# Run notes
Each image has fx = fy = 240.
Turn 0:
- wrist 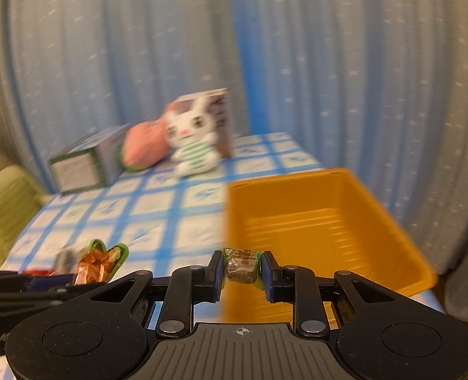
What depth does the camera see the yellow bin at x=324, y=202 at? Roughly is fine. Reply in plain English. 406 mm from the camera.
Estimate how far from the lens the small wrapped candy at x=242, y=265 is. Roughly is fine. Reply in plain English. 125 mm or so.
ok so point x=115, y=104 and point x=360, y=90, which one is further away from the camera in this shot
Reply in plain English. It's point x=115, y=104.
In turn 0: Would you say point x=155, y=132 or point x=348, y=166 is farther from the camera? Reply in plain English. Point x=348, y=166 is further away.
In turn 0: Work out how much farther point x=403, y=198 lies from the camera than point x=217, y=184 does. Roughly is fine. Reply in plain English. Point x=403, y=198 is 327 mm farther back.
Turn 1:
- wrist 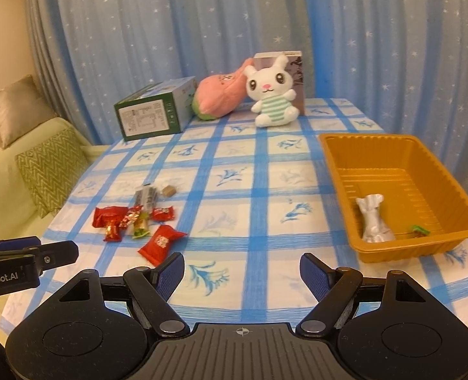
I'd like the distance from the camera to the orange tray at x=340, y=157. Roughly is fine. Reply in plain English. Depth: 424 mm.
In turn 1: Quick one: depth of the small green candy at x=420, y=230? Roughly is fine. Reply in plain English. Close to 262 mm.
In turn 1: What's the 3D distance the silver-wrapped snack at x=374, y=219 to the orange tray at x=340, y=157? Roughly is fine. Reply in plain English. I'd say 173 mm.
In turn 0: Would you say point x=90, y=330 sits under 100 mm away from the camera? yes
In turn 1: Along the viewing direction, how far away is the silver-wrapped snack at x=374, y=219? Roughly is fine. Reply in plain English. I'd estimate 286 mm.
